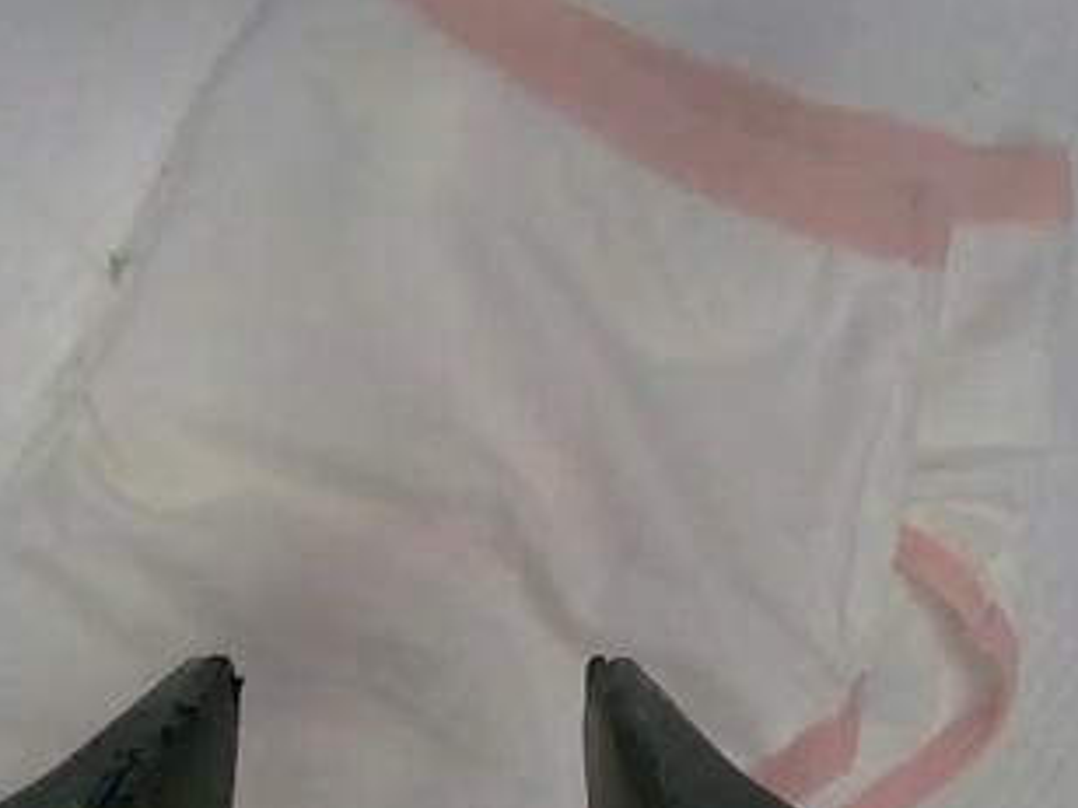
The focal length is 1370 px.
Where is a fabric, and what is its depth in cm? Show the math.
Location: (533, 344)
Edges: (65, 382), (920, 800)
Span in pixels = √((920 − 65)² + (800 − 382)²) = 952 px
Actual span ≈ 17.4 cm
Distance = focal length × actual span / span in pixels = 1370 × 17.4 / 952 = 25.0 cm
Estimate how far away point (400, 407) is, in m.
0.24
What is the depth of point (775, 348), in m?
0.26
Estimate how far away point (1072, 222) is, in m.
0.28
